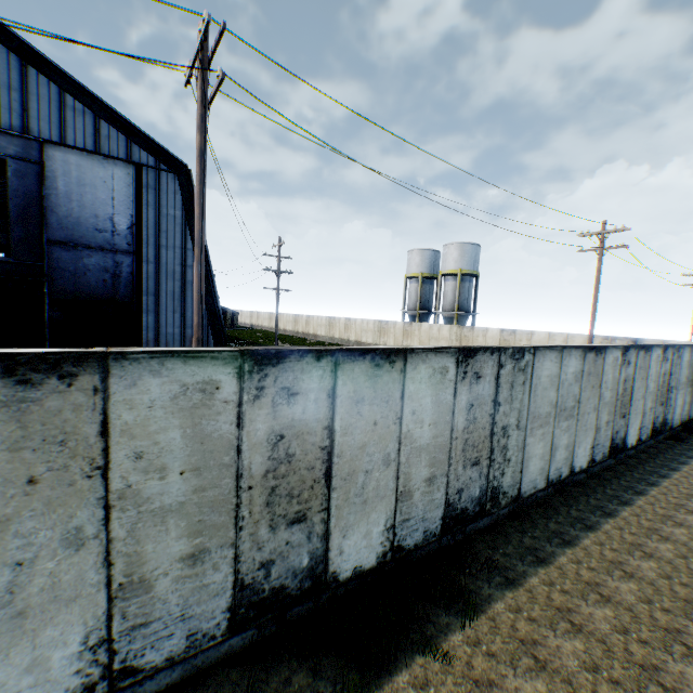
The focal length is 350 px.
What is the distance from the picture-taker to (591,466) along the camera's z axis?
9656 mm

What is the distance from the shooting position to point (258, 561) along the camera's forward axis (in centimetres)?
418

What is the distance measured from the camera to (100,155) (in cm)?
1670

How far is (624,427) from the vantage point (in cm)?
1078

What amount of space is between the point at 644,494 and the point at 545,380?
4824mm

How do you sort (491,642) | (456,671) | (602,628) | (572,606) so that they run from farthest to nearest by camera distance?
(572,606), (602,628), (491,642), (456,671)

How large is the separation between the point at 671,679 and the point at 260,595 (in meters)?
5.17

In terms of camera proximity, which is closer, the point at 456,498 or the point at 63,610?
the point at 63,610

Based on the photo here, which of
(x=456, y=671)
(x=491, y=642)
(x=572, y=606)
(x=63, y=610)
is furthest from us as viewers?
(x=572, y=606)

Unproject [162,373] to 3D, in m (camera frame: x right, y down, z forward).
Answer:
(-1.79, 0.26, 3.38)

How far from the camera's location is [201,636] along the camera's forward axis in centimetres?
388

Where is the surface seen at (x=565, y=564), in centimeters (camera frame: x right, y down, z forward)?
(394, 392, 622)

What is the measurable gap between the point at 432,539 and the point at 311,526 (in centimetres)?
264

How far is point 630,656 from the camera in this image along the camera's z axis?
14.9 feet

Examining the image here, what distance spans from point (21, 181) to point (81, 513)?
19.1 meters

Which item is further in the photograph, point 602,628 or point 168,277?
point 168,277

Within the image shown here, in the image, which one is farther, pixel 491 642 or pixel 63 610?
pixel 491 642

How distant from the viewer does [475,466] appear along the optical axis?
21.4 ft

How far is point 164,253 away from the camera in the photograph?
1870cm

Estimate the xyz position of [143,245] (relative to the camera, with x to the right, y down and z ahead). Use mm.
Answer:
(-10620, -5296, 18125)

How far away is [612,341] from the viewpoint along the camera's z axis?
21281 mm

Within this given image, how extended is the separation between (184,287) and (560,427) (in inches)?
740

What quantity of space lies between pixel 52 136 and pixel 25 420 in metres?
19.6
